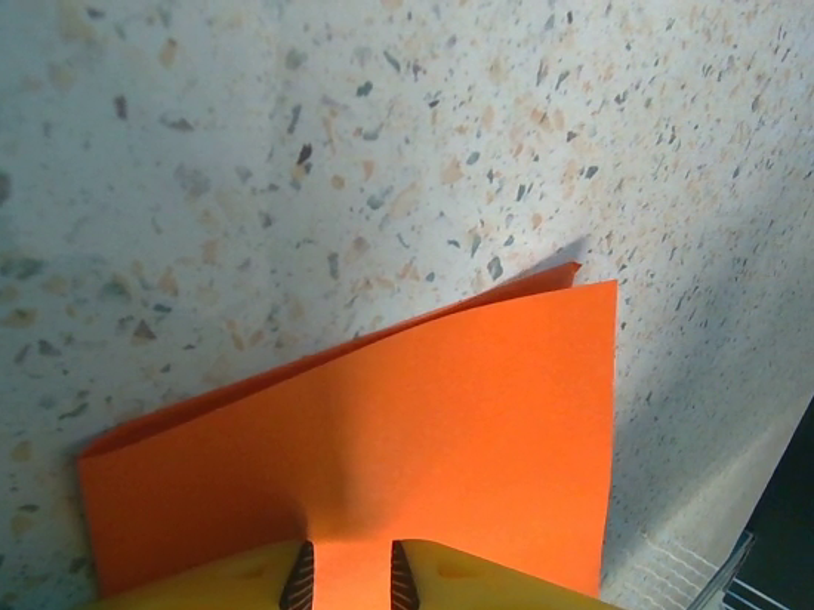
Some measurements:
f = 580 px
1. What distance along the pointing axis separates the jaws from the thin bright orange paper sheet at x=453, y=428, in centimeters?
1.8 cm
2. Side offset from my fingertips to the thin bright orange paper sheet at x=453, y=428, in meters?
0.018 m right
